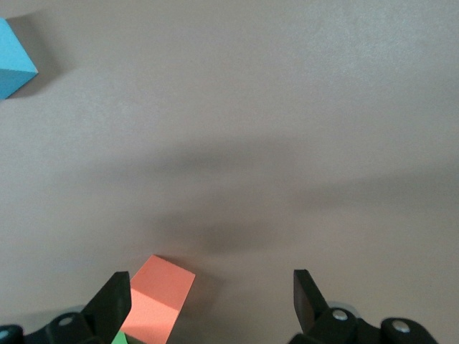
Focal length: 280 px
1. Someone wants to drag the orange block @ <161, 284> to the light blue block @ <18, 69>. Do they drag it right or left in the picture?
Left.
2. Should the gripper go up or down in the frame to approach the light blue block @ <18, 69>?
Up.
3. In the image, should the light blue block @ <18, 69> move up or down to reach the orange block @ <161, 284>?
Down.
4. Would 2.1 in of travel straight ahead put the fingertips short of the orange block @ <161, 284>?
Yes.
